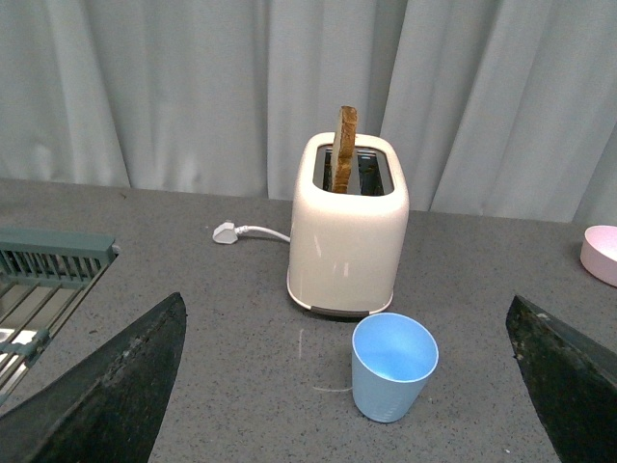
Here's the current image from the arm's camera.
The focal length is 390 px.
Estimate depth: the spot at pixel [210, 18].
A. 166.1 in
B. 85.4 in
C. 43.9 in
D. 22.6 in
D

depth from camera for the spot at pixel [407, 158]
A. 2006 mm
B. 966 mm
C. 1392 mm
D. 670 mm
D

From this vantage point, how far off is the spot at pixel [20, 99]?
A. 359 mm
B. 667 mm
B

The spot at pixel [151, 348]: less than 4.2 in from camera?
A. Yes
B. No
A

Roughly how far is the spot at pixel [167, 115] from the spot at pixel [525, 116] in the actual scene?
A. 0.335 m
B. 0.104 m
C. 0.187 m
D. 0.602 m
D

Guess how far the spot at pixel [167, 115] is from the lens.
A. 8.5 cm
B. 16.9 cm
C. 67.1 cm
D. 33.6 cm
C

